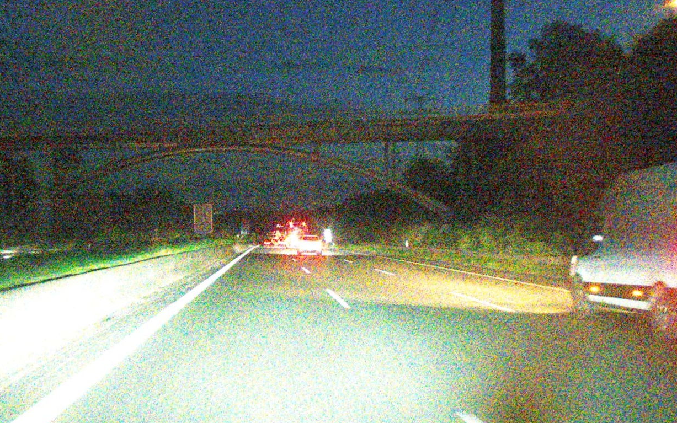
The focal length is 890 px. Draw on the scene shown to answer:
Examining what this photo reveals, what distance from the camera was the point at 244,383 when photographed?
29.9 feet

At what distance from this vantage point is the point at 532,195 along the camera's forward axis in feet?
181

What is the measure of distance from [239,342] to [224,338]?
0.48m

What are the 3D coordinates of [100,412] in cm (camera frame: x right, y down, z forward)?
(-204, 164, 750)

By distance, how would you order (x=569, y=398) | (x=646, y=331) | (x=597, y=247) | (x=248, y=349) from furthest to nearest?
(x=597, y=247) → (x=646, y=331) → (x=248, y=349) → (x=569, y=398)

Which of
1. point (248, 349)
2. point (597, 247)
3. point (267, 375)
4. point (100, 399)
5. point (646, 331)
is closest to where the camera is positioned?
point (100, 399)

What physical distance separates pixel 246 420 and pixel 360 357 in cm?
415

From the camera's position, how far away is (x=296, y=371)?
32.9 ft

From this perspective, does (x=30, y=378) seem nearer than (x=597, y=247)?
Yes

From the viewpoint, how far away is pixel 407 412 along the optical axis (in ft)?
25.1

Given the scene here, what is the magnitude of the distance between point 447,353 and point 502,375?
1.97 meters

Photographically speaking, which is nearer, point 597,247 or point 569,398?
point 569,398

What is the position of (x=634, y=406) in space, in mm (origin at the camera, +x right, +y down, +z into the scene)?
(2722, 1719, 8341)

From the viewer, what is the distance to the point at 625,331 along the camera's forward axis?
1517cm

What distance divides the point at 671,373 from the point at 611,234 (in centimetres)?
633

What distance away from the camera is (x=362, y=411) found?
7782 mm

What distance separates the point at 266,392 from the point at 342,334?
208 inches

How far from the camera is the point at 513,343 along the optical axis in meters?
13.1

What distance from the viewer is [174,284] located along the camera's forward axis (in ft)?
85.7

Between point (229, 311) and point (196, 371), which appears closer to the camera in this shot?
point (196, 371)

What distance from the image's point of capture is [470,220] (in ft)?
229

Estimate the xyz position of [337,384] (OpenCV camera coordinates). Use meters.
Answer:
(-0.01, 1.69, 9.15)

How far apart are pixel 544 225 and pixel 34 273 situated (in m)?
42.3
